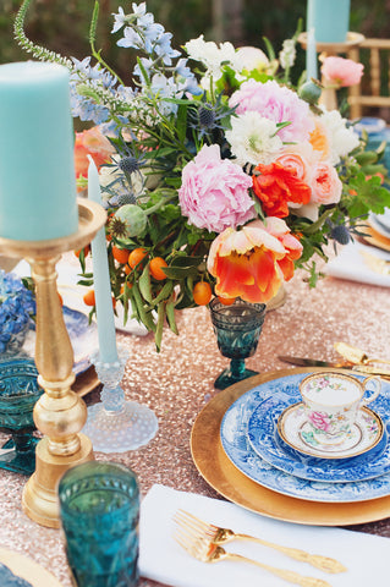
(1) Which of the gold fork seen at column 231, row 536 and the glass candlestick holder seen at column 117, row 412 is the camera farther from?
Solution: The glass candlestick holder
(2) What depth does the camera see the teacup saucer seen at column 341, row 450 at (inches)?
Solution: ~52.7 in
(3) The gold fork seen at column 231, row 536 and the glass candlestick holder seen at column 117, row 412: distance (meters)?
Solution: ~0.267 m
